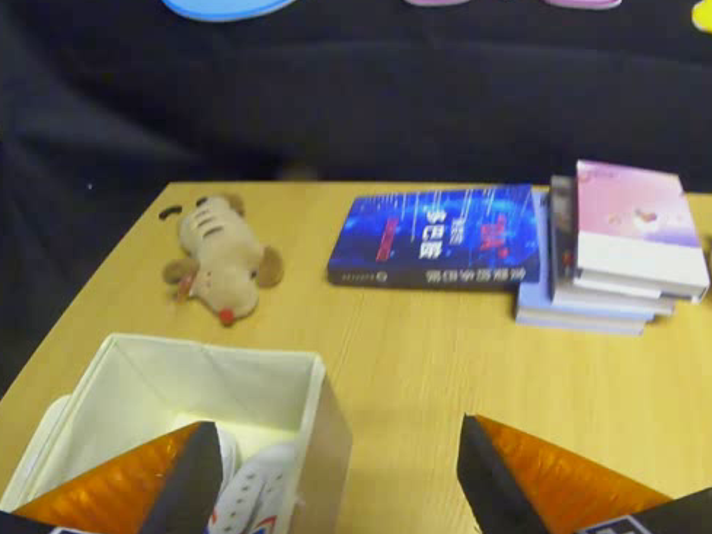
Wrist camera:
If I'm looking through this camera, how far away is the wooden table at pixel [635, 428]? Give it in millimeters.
397

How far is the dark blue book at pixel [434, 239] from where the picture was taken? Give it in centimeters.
62.1

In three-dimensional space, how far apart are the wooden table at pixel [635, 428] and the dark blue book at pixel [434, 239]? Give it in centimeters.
37.0

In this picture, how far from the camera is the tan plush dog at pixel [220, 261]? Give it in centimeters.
63.4

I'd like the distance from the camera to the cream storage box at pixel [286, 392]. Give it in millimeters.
385

